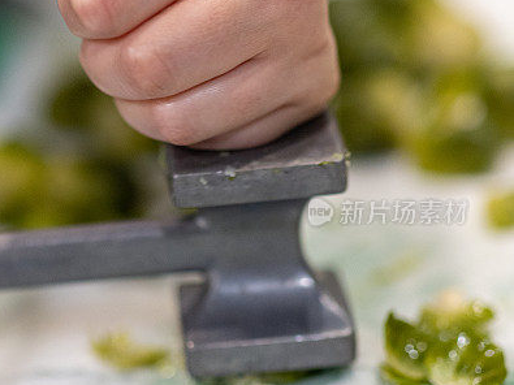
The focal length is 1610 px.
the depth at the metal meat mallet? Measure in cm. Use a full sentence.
The camera sees the metal meat mallet at a depth of 50.1 cm.
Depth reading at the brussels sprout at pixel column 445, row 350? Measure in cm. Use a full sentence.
The distance between the lens and the brussels sprout at pixel column 445, row 350 is 49.5 cm.
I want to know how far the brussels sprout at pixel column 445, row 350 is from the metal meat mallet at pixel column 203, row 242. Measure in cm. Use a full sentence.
The brussels sprout at pixel column 445, row 350 and the metal meat mallet at pixel column 203, row 242 sit about 8.2 cm from each other.
